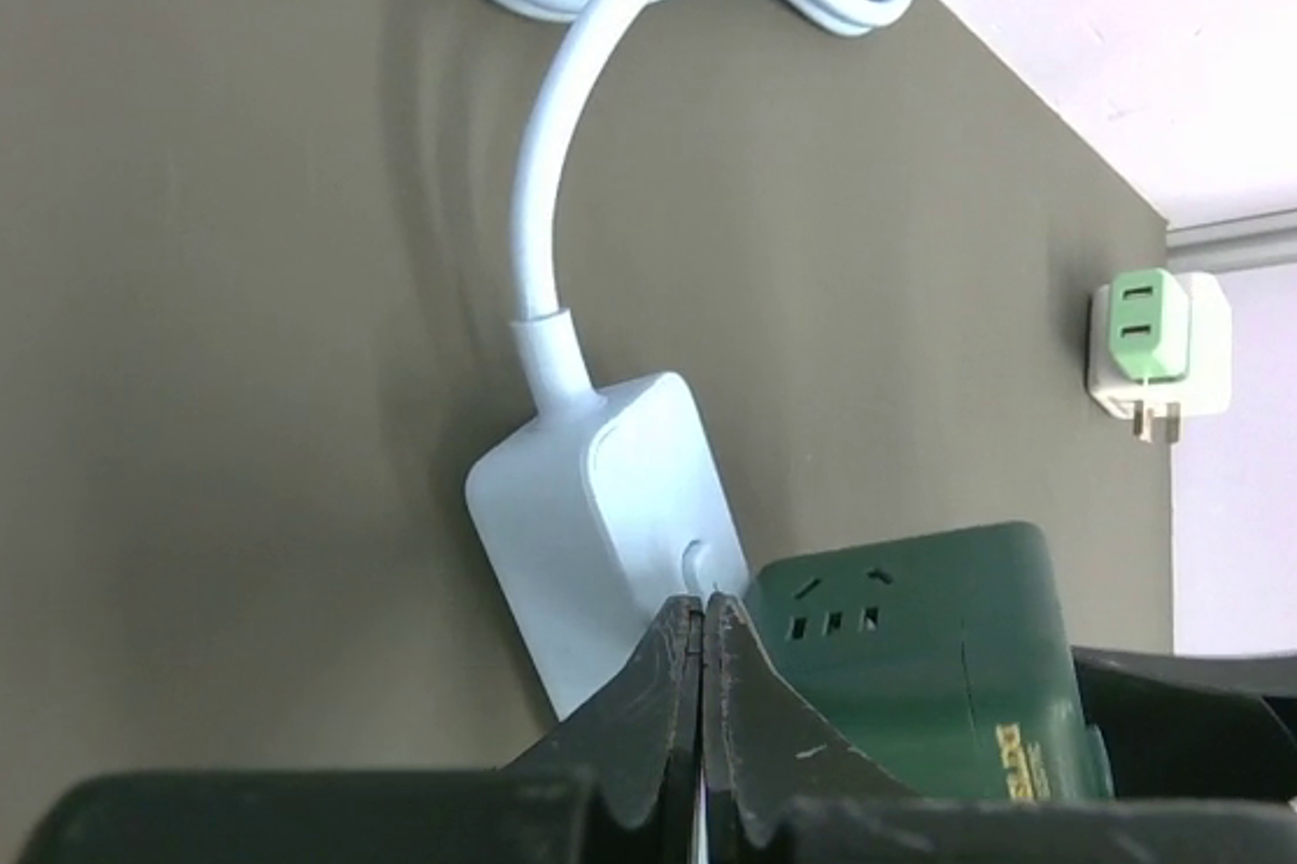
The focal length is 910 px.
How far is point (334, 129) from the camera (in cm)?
14.3
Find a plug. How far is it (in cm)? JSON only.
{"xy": [1160, 324], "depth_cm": 39.0}
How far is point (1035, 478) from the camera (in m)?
0.39
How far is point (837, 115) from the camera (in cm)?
26.3
